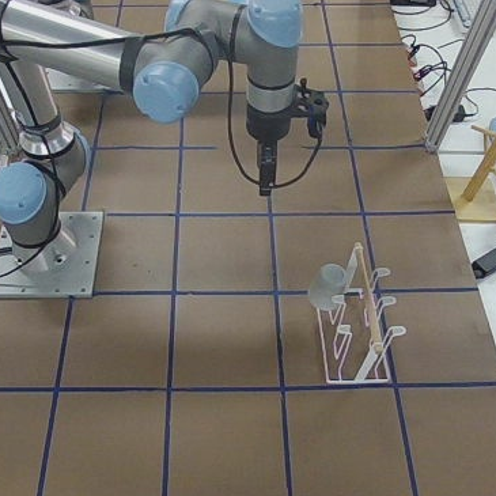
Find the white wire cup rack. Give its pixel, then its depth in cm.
(355, 339), 111.3 cm
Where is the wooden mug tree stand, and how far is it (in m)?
(477, 197), 1.400 m
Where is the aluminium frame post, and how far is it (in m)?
(470, 61), 1.173 m
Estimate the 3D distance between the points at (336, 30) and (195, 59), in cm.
129.0
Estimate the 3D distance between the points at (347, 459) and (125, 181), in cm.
89.7
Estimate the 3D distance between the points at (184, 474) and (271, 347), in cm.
33.0
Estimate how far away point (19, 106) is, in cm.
97.6
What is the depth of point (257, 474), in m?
0.972
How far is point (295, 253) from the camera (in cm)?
122.7
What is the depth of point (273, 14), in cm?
65.7
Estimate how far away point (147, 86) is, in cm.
63.9
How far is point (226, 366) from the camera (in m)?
1.088
